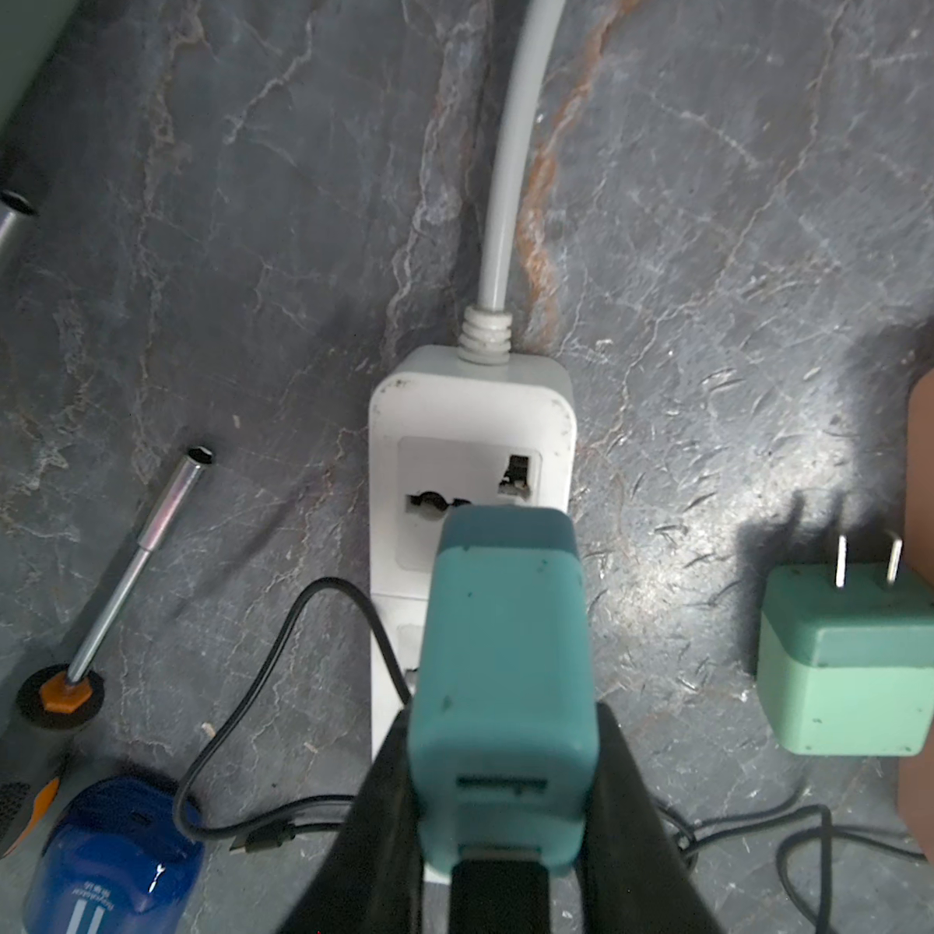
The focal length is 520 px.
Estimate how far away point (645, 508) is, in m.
0.157
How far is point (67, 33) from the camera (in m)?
0.128
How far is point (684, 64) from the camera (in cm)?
12.1
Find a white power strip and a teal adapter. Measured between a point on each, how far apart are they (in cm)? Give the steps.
White power strip: pixel (472, 430), depth ≈ 12.2 cm
Teal adapter: pixel (503, 731), depth ≈ 7.7 cm
Offset across the image ≈ 4.4 cm
Depth offset = 12.2 - 7.7 = 4.5 cm
Distance = √(offset across the image² + depth offset²) = √(4.4² + 4.5²) = 6.3 cm
